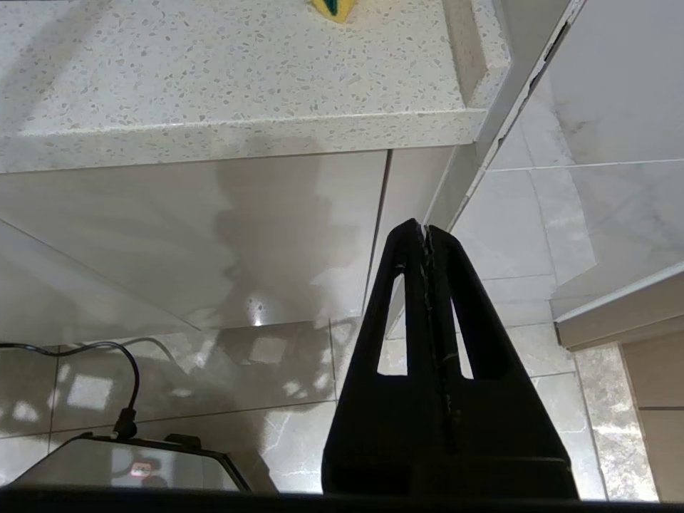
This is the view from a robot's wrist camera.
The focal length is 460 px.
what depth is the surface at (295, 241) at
About 549mm.

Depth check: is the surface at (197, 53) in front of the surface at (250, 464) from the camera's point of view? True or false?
True

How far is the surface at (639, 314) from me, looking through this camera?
Estimated at 758mm.

